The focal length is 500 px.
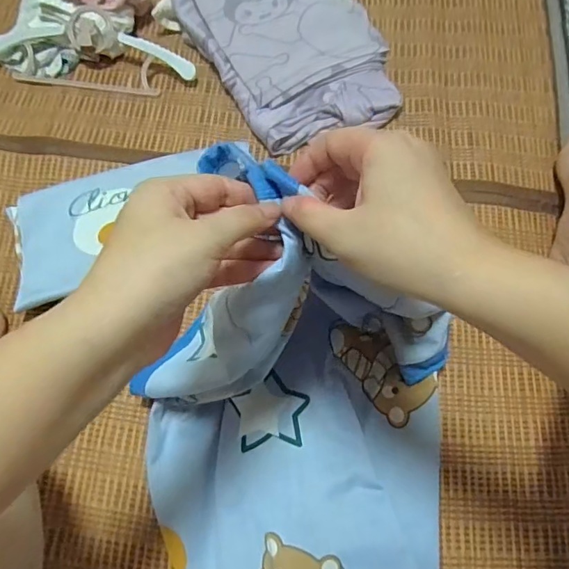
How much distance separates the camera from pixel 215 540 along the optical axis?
1.384ft

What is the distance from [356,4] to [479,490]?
0.609 m

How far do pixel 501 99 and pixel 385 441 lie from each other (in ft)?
1.448

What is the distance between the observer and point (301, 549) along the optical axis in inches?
16.39

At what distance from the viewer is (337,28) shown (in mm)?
612

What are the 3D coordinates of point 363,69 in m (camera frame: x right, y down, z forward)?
(0.097, -0.262, 0.604)

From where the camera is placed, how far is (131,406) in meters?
0.481

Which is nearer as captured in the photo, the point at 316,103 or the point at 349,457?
the point at 349,457

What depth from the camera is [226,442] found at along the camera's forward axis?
0.453 meters

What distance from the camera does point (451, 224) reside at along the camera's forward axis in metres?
0.209

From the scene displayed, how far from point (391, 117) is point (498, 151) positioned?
0.433 ft

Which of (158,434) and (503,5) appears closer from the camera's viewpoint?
(158,434)

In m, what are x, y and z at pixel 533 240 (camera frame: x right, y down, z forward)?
(0.280, -0.049, 0.548)

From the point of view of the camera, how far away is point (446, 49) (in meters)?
0.635

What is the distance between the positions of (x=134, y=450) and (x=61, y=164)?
34.0 centimetres

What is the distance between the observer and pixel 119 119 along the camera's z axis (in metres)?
0.610

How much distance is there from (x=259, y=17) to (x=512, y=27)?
0.333 m

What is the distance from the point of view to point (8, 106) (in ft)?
2.054

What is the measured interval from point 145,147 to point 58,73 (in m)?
0.170

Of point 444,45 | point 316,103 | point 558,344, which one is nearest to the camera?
point 558,344

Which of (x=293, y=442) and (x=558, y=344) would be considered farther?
(x=293, y=442)

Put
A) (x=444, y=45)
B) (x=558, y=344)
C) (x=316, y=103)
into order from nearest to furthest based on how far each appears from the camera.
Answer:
1. (x=558, y=344)
2. (x=316, y=103)
3. (x=444, y=45)

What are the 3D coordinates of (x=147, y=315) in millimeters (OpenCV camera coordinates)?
(-59, 13, 216)
